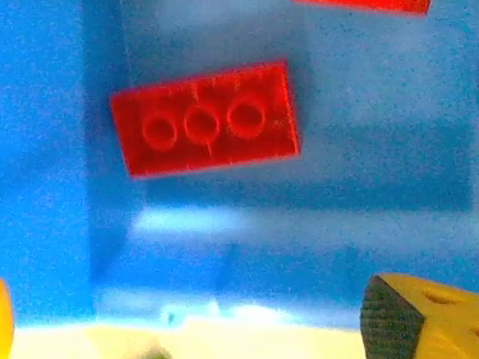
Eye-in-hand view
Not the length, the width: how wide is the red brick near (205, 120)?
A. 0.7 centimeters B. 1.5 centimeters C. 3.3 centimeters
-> C
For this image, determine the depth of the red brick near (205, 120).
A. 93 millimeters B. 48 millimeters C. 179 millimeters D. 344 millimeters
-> C
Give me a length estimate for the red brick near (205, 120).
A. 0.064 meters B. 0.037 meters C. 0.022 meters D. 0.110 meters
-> A
